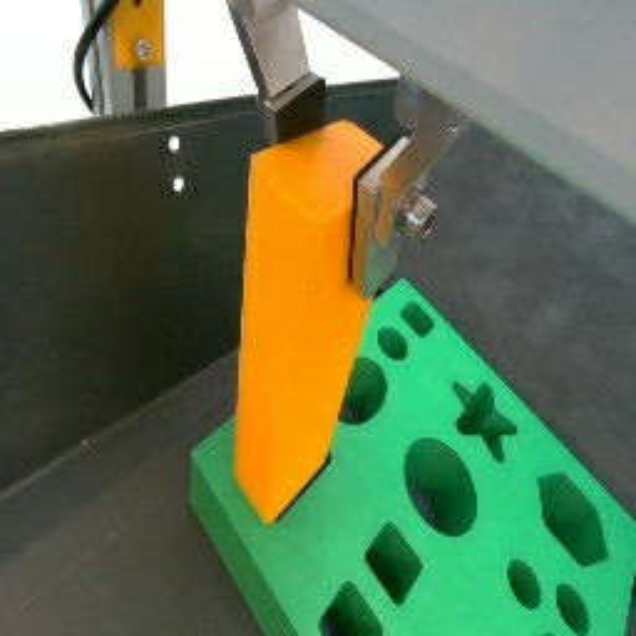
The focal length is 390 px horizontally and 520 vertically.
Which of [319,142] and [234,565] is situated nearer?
[319,142]

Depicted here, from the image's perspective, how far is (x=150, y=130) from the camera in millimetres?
224

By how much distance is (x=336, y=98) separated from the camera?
1.026 ft

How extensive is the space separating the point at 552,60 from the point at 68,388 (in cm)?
26.7

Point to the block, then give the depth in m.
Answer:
(294, 324), 0.130 m

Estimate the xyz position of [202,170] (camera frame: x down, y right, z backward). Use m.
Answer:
(-0.073, -0.072, -0.256)

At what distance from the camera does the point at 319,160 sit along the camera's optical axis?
0.401 ft

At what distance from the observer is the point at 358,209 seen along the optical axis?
11.4cm

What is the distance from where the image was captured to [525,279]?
0.37m

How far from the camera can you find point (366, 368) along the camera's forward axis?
0.30 metres

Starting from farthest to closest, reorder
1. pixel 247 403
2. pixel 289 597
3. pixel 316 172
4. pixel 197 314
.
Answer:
1. pixel 197 314
2. pixel 289 597
3. pixel 247 403
4. pixel 316 172

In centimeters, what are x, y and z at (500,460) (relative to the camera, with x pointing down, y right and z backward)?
(8.0, 14.1, -28.6)

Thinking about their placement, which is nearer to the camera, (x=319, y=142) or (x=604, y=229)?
(x=319, y=142)

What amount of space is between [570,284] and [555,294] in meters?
0.01

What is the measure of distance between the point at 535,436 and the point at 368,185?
10.68 inches

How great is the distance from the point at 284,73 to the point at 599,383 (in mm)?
351

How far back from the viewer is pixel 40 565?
0.713 ft

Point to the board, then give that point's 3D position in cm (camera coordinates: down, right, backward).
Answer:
(259, 535), at (8.9, -2.8, -21.0)

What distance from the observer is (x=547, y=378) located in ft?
1.15
